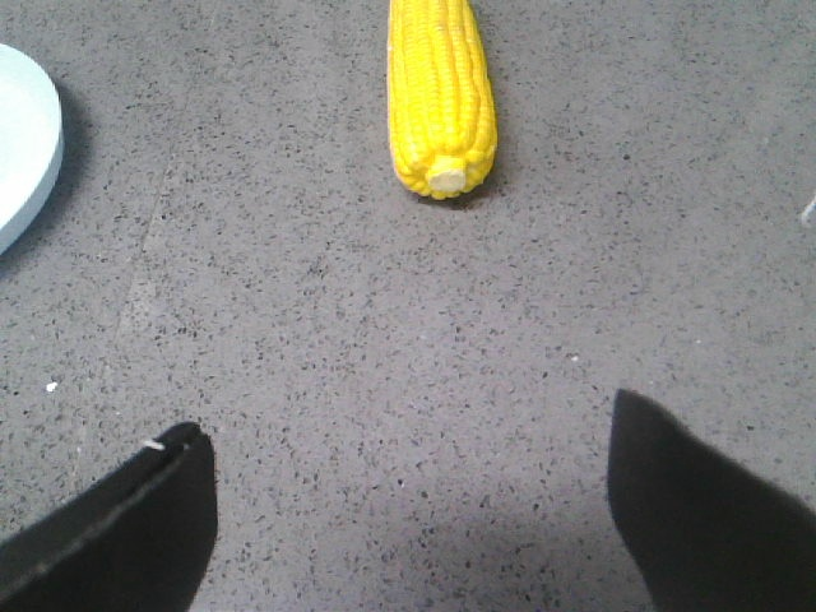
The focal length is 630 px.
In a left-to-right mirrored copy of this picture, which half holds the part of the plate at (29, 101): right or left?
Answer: Right.
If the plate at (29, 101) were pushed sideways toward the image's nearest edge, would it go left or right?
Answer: Left.
